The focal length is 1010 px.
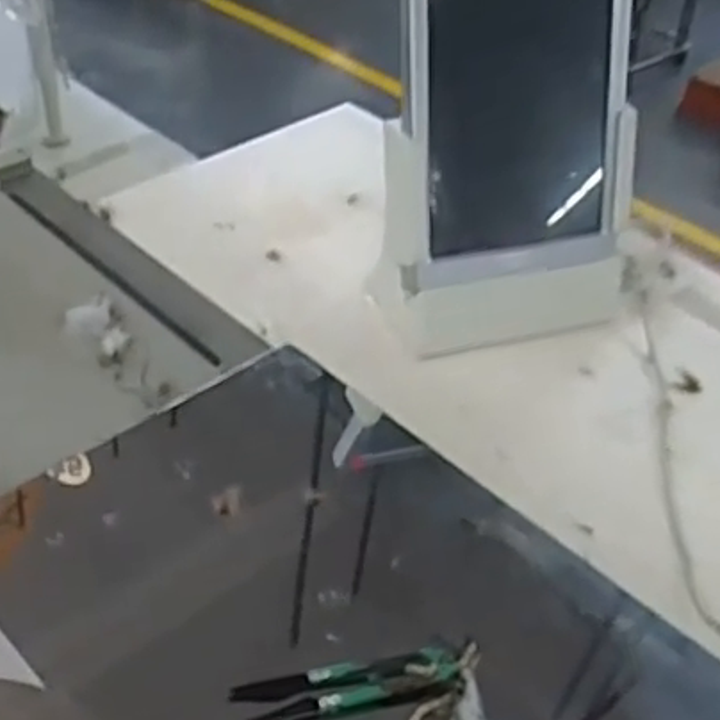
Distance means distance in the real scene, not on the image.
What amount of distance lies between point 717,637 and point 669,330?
0.879 feet

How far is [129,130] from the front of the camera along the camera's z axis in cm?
110.1

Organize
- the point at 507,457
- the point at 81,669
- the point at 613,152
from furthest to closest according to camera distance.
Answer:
the point at 613,152, the point at 507,457, the point at 81,669

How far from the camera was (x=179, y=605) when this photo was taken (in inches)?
19.33

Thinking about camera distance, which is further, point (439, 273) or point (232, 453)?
point (439, 273)

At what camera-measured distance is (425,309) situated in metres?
0.667

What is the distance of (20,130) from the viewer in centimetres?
99.8

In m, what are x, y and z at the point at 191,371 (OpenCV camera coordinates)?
(-0.108, 0.007, 0.641)

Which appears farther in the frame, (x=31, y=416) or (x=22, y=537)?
(x=31, y=416)

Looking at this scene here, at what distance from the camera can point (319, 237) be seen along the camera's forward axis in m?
0.784

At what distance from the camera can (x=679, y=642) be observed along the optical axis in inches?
19.74

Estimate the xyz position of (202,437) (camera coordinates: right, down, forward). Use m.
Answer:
(-0.092, 0.045, 0.579)

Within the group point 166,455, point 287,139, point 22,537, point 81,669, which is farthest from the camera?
point 287,139

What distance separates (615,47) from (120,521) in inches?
16.80

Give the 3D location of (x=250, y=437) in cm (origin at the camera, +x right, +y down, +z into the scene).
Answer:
(-6.4, 4.5, 58.3)

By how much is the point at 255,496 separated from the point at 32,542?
0.123 m

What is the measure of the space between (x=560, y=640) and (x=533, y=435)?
17.2 centimetres

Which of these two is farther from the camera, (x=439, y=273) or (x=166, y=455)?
(x=439, y=273)

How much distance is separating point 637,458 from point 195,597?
28.9 centimetres

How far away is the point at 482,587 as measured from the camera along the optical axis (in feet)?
1.689

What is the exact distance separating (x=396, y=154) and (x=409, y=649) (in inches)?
12.47

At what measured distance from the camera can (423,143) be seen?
639 millimetres

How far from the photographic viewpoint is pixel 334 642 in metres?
0.483
